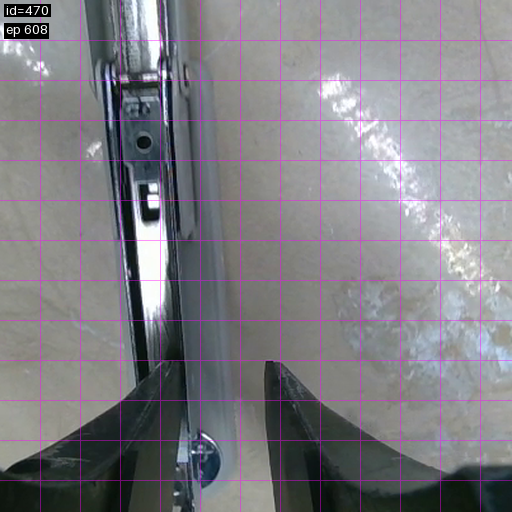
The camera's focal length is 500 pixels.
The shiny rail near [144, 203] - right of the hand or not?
No.
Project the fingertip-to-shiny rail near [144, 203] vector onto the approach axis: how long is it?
About 29 millimetres.
